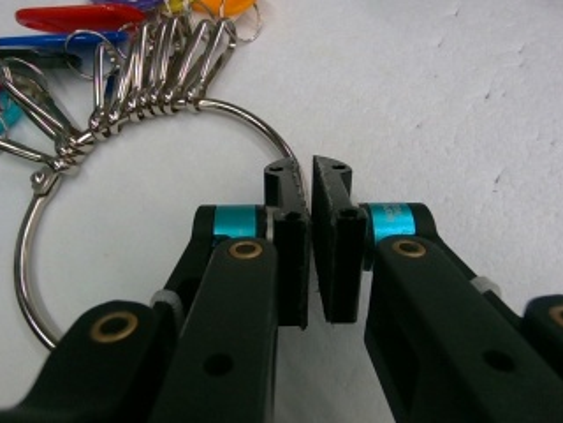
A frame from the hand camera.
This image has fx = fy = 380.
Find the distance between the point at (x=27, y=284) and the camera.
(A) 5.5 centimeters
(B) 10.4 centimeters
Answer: (B) 10.4 centimeters
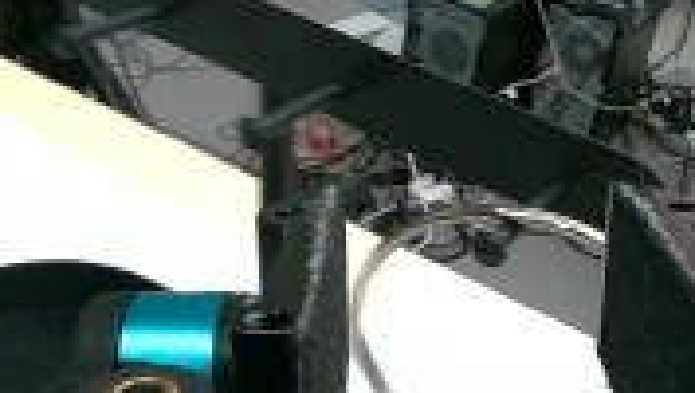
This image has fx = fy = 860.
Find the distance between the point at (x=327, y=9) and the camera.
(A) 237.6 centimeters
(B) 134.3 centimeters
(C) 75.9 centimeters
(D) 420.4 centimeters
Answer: (A) 237.6 centimeters
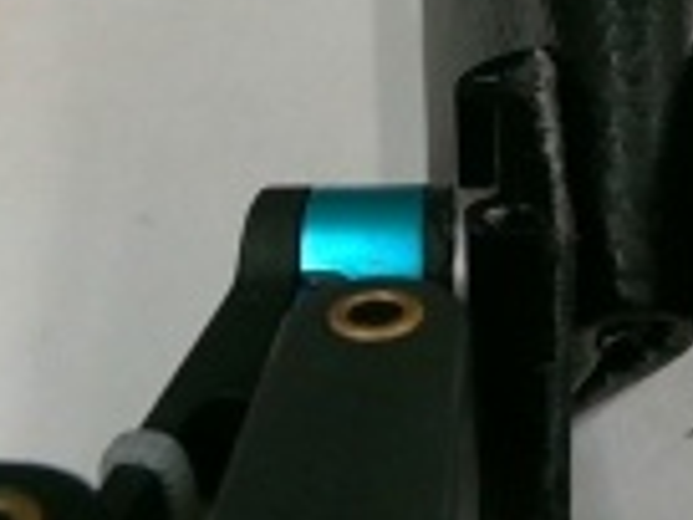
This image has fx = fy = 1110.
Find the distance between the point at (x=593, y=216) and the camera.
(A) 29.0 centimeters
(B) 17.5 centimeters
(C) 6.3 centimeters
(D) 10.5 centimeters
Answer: (D) 10.5 centimeters
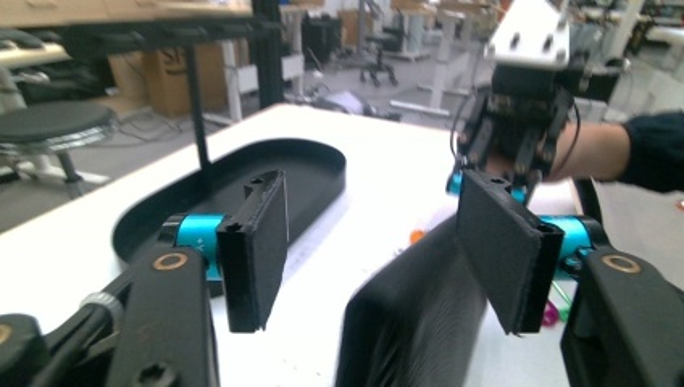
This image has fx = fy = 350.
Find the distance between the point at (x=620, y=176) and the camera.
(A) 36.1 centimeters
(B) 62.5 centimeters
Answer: (A) 36.1 centimeters
